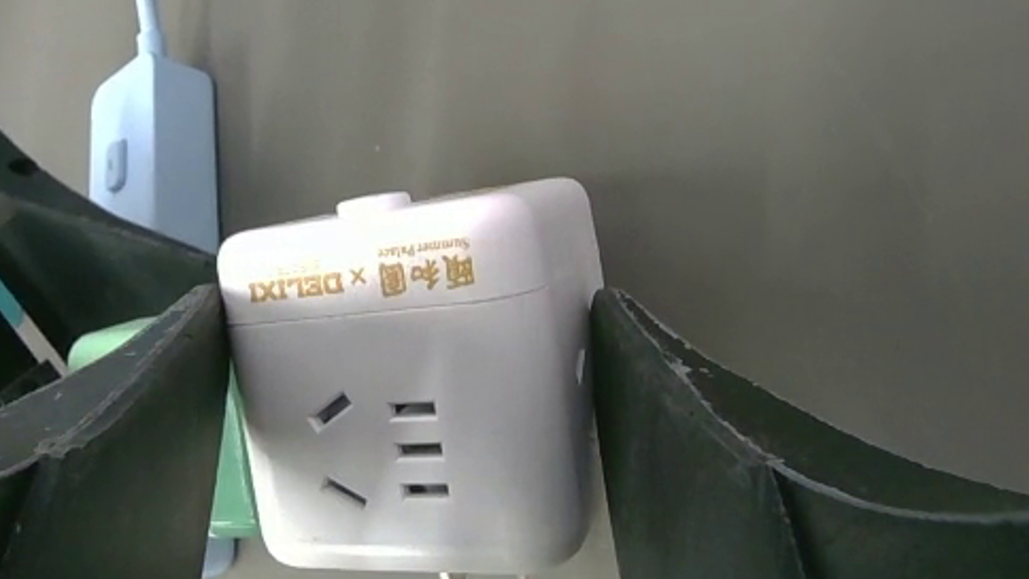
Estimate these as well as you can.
In this image, the depth of the socket is roughly 13 cm.
The real width of the socket is roughly 6 cm.
